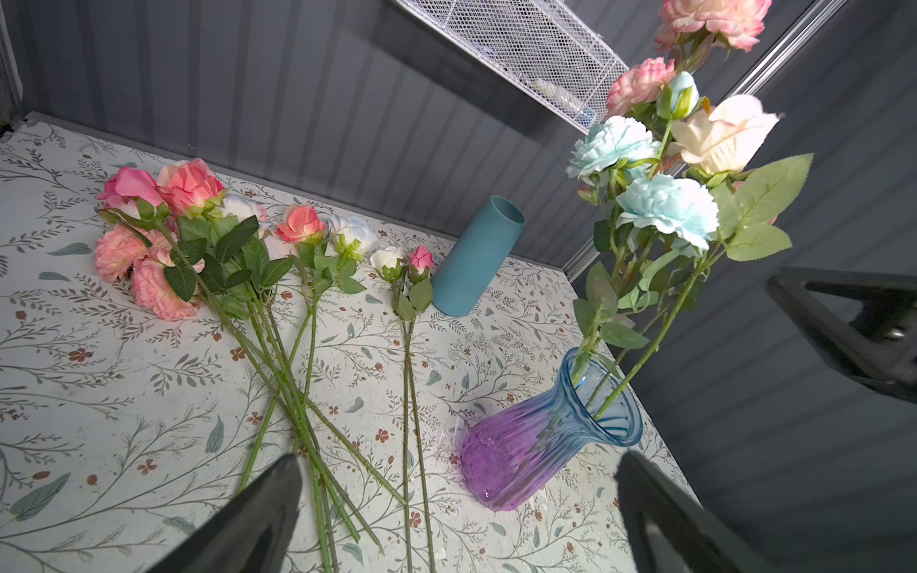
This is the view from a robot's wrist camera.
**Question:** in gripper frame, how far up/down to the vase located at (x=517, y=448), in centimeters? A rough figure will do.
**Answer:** Down by 23 centimeters.

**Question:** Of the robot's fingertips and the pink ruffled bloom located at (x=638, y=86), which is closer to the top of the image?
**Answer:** The pink ruffled bloom located at (x=638, y=86).

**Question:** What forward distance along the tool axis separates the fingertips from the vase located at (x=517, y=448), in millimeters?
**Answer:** 191 millimeters.

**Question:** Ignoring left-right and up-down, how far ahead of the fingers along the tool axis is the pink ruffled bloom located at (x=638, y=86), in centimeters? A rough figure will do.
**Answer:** 27 centimeters.

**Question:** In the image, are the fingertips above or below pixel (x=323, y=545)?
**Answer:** Above.

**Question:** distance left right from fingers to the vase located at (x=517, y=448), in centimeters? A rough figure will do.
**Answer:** Right by 7 centimeters.

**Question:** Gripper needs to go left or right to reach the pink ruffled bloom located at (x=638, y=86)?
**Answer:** Right.

